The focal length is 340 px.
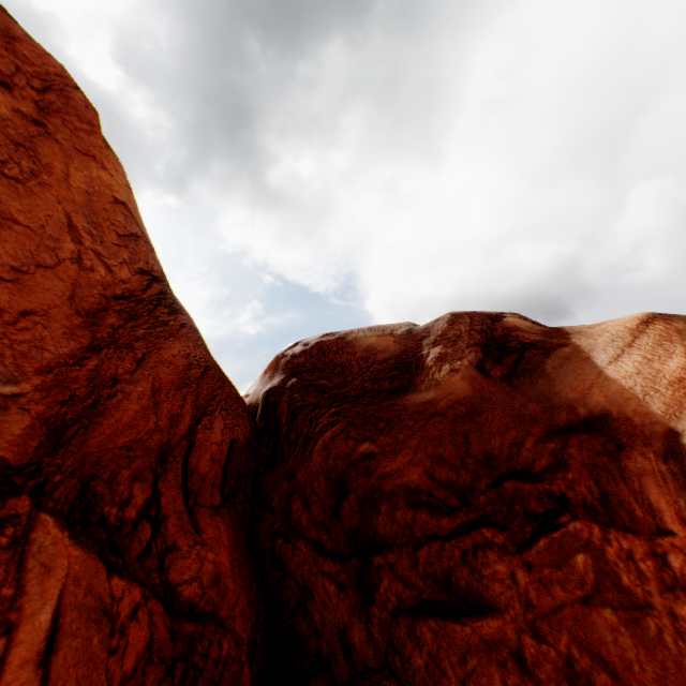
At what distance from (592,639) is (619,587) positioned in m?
0.94

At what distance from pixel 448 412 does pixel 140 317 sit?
843cm

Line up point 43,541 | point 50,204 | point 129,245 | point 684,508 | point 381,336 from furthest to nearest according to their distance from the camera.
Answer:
point 381,336, point 129,245, point 50,204, point 684,508, point 43,541

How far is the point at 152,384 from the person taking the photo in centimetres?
813

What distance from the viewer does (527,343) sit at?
33.3 ft

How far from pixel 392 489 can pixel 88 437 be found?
256 inches

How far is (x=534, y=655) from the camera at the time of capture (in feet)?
19.5

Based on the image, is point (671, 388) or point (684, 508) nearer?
point (684, 508)

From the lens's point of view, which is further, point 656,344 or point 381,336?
point 381,336

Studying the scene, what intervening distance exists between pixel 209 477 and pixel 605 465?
9268mm

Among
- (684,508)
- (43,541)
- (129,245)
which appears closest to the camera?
(43,541)

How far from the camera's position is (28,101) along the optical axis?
7.66 m

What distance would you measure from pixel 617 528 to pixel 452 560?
9.97ft

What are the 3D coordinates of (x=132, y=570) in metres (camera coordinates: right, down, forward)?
(-3.31, 3.58, 5.39)

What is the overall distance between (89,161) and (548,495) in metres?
13.1

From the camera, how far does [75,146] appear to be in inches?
332

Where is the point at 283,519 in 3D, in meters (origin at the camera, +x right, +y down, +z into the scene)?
(-1.70, 5.03, 9.79)

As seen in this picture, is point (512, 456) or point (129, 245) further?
point (129, 245)

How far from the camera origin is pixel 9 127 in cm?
712

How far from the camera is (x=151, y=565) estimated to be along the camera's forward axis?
19.6 ft

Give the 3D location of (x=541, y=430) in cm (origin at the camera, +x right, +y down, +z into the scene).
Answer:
(467, 205, 805)

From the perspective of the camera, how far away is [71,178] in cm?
812

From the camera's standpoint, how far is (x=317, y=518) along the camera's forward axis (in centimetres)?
912
